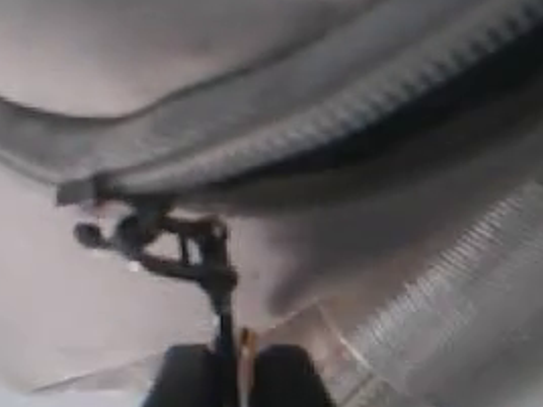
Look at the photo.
Seen from the camera, the surface at (x=367, y=365) lies at a depth of 6.2 inches.
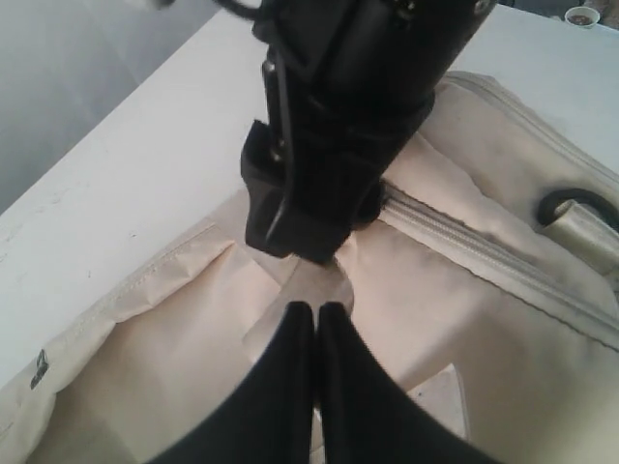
Seen from the camera, the surface at (x=22, y=350) lies at a depth of 16.2 inches.
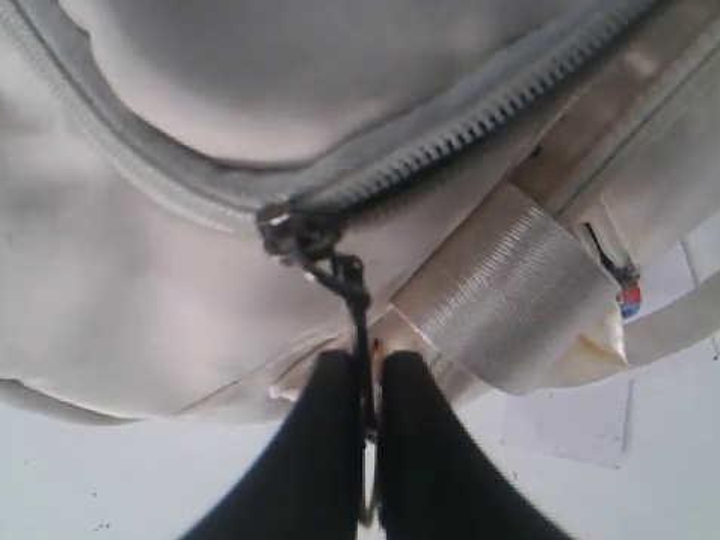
Seen from the camera, the surface at (x=680, y=534) lies at a depth of 12.3 inches.
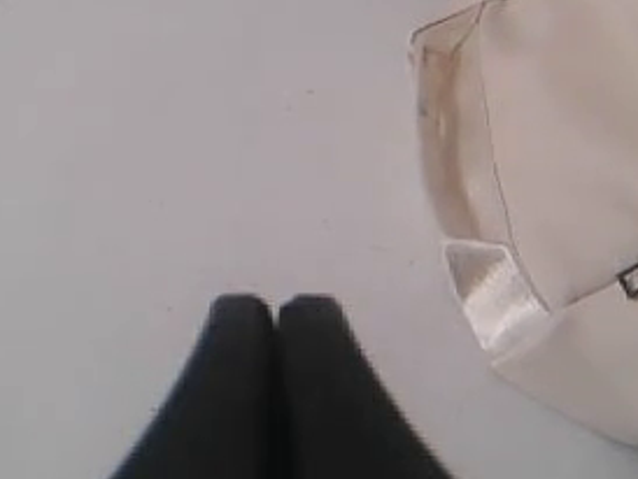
Seen from the camera, the surface at (x=571, y=287) lies at a depth of 16.2 inches.
